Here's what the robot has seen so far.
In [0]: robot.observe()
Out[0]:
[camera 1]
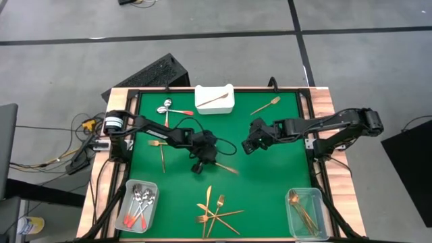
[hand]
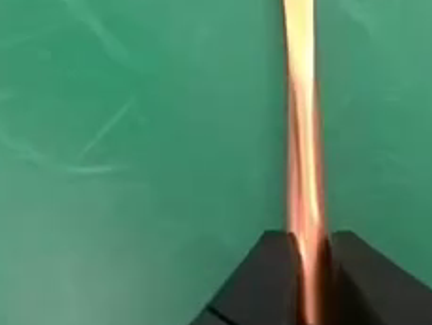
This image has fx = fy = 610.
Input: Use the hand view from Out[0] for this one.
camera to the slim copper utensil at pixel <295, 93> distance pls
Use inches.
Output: 4.4 inches.
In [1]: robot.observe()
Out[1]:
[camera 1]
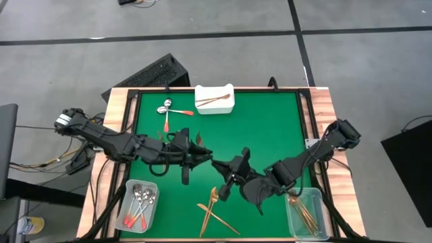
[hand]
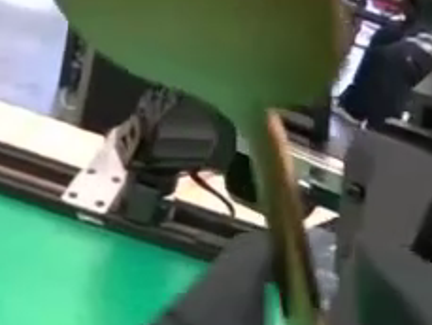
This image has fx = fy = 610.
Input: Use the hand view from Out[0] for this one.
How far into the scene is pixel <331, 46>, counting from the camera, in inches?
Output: 4.5 inches.
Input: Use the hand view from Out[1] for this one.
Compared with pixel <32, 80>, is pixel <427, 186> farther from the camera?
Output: No.
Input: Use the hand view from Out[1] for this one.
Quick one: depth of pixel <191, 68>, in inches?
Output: 3.7 inches.
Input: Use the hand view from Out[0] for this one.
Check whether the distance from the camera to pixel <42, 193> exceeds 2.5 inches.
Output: Yes.
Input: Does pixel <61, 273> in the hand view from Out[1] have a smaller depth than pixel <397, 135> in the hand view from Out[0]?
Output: No.
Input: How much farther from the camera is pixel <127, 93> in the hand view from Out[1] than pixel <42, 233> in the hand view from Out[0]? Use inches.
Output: 71.3 inches.
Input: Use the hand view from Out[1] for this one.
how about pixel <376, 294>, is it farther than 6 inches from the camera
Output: No.
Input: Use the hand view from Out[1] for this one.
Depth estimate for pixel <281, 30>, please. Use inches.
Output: 3.4 inches.
